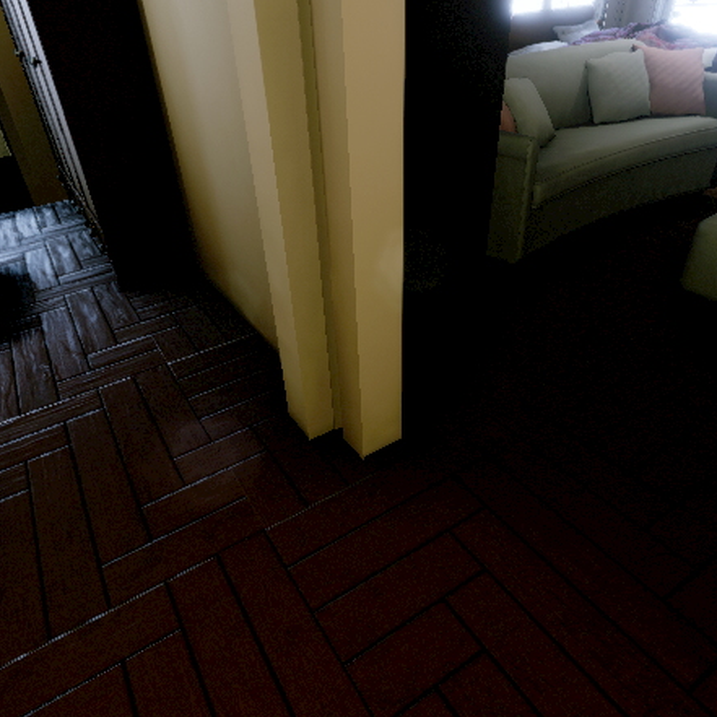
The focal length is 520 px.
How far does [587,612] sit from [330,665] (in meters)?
0.61

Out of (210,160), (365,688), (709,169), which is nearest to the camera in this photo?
(365,688)

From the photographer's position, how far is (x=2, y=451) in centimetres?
177

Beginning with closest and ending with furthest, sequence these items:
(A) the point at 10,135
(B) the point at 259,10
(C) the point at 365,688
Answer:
(B) the point at 259,10
(C) the point at 365,688
(A) the point at 10,135

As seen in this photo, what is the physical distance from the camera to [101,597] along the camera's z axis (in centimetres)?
132

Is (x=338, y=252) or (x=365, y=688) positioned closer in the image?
(x=365, y=688)

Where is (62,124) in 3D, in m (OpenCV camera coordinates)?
(-1.54, -1.21, 2.57)

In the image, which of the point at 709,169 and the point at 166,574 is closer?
the point at 166,574

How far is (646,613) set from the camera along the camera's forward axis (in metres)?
1.27

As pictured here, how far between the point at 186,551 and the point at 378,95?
1257 millimetres

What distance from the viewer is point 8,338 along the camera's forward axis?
2.38 m

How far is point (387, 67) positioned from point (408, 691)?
133cm

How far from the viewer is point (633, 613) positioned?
50.0 inches

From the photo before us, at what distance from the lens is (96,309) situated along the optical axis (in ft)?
8.47

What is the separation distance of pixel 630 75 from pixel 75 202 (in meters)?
3.58

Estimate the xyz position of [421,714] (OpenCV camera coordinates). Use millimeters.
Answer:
(126, 733, 1103)

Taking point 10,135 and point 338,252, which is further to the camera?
point 10,135

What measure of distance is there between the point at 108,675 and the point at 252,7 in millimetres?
1499

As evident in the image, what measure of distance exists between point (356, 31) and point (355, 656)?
1333 mm

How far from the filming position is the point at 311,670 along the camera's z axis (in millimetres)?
1173

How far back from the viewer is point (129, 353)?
224cm

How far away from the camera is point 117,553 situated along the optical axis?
142 cm

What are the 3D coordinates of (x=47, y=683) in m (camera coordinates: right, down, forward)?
(-0.71, 0.73, 1.16)
